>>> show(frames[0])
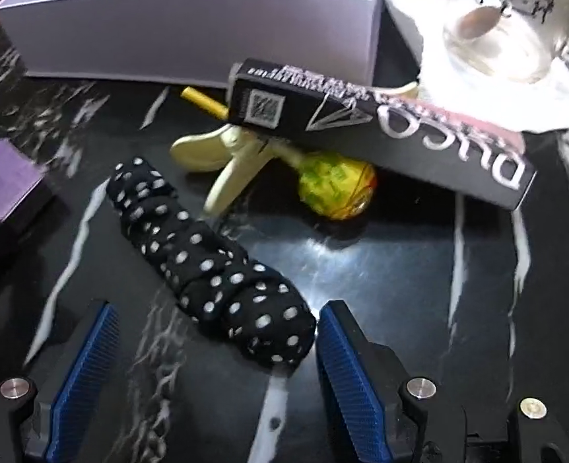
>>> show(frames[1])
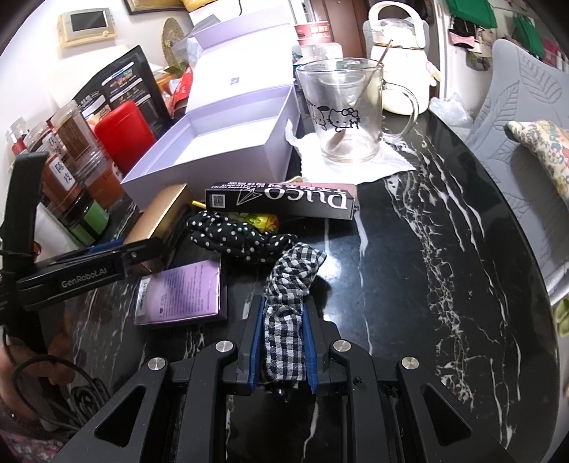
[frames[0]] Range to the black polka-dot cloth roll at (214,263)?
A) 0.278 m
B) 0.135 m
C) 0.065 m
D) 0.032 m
B)
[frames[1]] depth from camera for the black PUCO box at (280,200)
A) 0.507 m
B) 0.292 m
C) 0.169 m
C)
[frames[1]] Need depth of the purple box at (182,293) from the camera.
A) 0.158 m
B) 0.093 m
A)
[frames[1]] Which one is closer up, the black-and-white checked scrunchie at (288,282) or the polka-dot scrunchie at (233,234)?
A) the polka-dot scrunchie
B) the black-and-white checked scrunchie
B)
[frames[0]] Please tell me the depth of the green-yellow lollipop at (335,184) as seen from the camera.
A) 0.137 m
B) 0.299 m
A)
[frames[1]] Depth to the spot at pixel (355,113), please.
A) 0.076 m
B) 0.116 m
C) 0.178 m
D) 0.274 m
C)
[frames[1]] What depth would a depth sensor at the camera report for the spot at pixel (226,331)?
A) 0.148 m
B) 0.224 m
A)
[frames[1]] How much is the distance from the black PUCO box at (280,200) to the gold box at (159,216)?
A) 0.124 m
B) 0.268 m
A)
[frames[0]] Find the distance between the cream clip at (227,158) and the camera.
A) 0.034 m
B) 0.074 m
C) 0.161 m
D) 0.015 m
C)
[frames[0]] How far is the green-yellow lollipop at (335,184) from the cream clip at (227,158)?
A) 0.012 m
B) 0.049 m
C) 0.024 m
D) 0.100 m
B)
